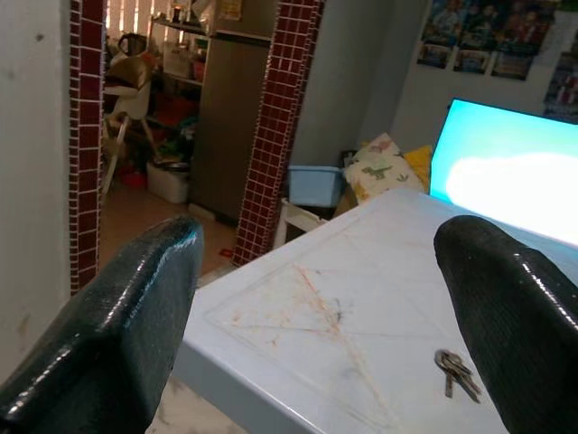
Which lies at the greater depth: the spot at pixel <443, 382> or the spot at pixel <526, 323>? Answer: The spot at pixel <443, 382>.
What is the distance between the camera and the keys near <457, 370>? Report lengths in inches. Roughly is fine. Spell it out. Answer: Twelve inches.
What's the distance to the spot at pixel <271, 174> from the camera position? Report lengths in inches. Roughly is fine. Spell it out. Answer: Sixty-two inches.
Could you estimate how far the spot at pixel <42, 173> is from the camera? Report lengths in inches. Roughly is fine. Spell it out. Answer: Thirty inches.
What distance separates the spot at pixel <332, 353> from the camera? Report lengths in inches. Roughly is fine. Spell it out. Answer: Twelve inches.
